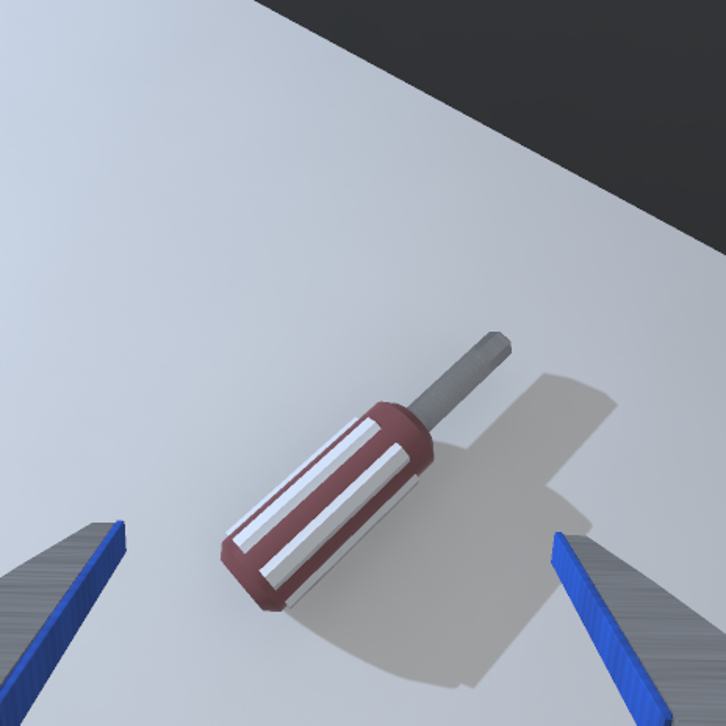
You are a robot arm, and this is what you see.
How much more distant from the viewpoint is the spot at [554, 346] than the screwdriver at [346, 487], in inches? about 1.9 inches
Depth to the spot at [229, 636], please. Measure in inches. about 6.4 inches
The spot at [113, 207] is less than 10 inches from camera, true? yes
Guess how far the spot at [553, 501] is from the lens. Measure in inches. about 7.3 inches
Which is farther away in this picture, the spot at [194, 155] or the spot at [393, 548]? the spot at [194, 155]
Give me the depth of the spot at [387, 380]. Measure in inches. about 7.6 inches
